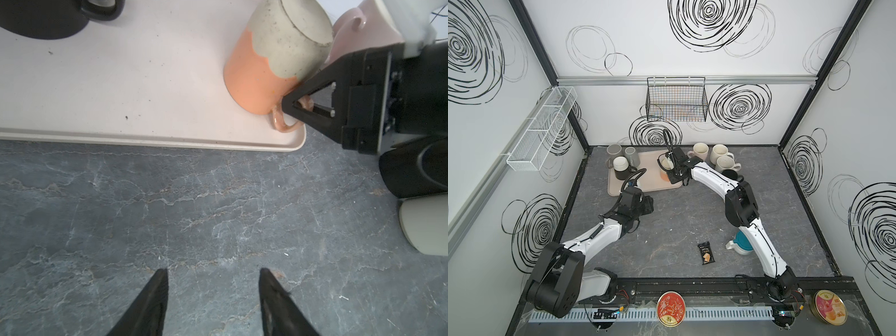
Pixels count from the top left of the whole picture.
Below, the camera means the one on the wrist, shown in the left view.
Operator: How far is the pink tray seen at (59,95) from the fingertips, broken down into sideways, up-down and forward-back in metres?
Robot: left by 0.131, up by 0.064, forward by 0.115
Operator: How far is the orange mug seen at (277,57) from the fingertips, broken down into sideways, up-down and forward-back in metres?
Robot: right by 0.063, up by 0.093, forward by 0.147
